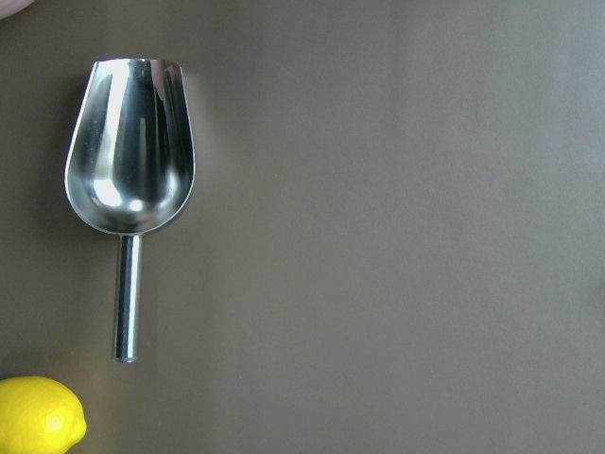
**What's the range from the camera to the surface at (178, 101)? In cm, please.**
34.1 centimetres.

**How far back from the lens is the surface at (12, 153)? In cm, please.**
36.6 centimetres.

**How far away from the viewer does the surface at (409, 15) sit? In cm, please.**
36.1 centimetres.

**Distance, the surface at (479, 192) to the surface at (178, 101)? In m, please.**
0.259 metres.

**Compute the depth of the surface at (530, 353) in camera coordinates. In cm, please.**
38.3 centimetres.

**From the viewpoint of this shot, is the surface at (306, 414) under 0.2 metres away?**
No.

